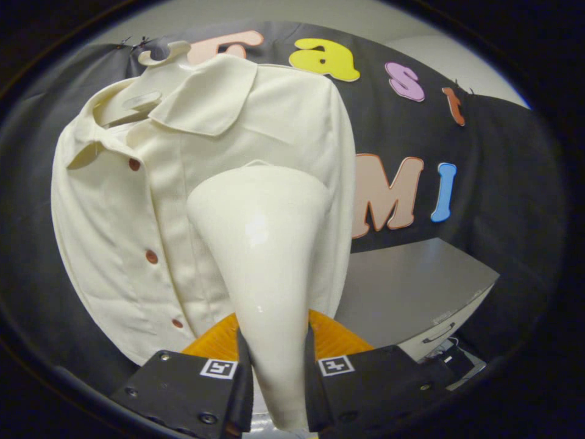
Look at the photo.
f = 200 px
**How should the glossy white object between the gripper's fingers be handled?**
Grip it gently but securely, since its smooth surface could be slippery.

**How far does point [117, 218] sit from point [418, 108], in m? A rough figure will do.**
Roughly 0.93 m

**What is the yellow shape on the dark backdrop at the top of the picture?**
It is a decorative letter "a".

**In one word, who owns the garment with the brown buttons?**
Unknown

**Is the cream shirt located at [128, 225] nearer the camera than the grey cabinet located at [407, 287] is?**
Yes

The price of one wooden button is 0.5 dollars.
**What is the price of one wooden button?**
0.5 dollars

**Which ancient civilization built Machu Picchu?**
The Inca

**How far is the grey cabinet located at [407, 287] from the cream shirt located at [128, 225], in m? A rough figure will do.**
Roughly 0.49 m

